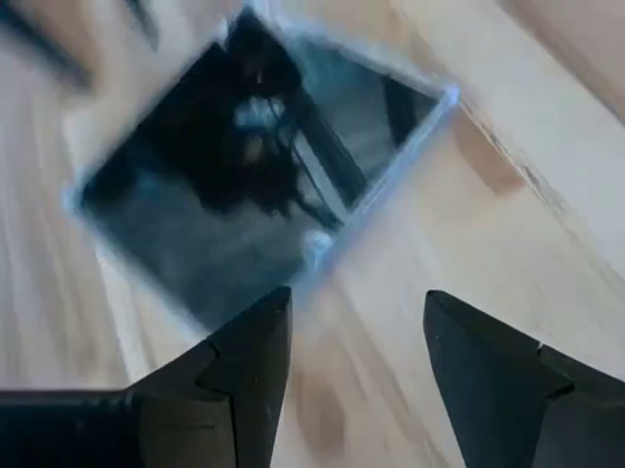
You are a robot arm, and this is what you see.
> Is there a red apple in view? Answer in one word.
No
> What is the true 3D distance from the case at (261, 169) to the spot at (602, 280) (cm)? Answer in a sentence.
The distance is about 14.7 cm.
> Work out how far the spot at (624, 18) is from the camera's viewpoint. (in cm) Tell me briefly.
Approximately 18.3 cm.
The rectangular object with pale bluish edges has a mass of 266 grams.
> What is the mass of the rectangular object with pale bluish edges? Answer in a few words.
266 grams
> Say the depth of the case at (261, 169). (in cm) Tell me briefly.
Around 20.0 cm.
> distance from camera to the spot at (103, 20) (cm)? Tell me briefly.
Around 27.2 cm.
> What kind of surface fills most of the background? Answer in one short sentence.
It is a light-coloured wooden surface with visible grain.
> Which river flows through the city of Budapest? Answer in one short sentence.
The Danube flows through Budapest.
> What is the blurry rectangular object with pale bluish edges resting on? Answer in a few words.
A light wooden surface
